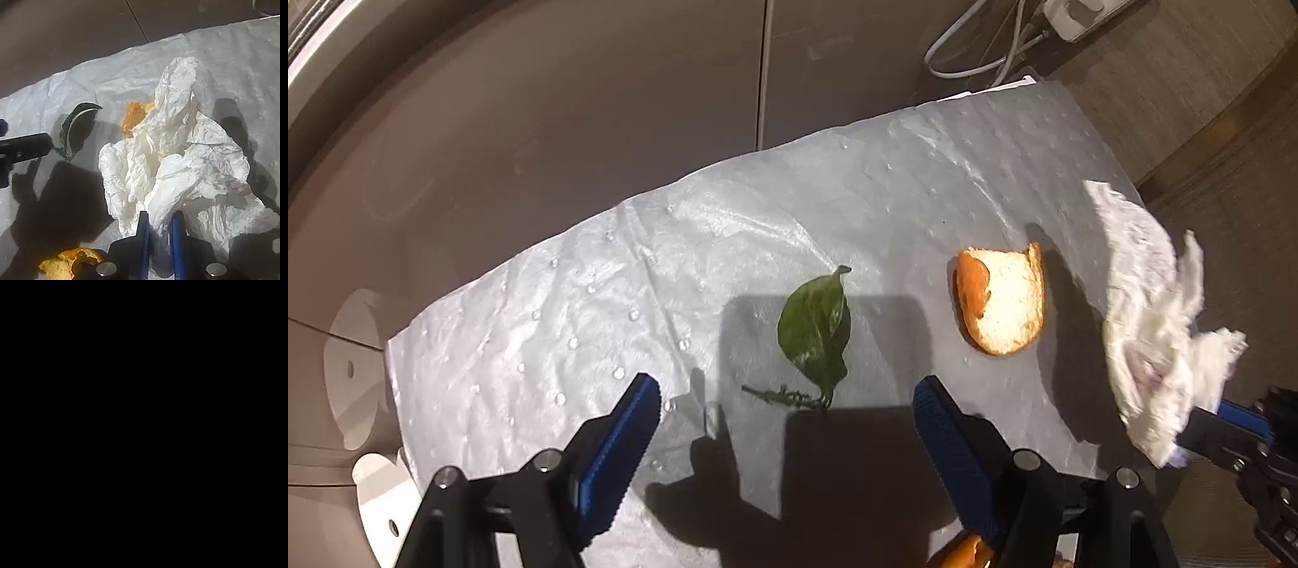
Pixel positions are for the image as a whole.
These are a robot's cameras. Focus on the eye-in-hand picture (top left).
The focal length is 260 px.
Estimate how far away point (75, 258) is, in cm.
19.7
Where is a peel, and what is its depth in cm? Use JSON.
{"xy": [70, 265], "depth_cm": 20.0}
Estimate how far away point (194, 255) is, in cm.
8.8
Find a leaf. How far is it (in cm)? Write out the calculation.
Position in the image: (79, 124)
Edge pixels: (61, 155), (91, 102)
Apparent size = √((91 − 61)² + (155 − 102)²) = 61 px
Physical size ≈ 6.5 cm
Depth = focal length × physical size ÷ apparent size = 260 × 6.5 ÷ 61 = 27.7 cm
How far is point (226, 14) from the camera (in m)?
0.342
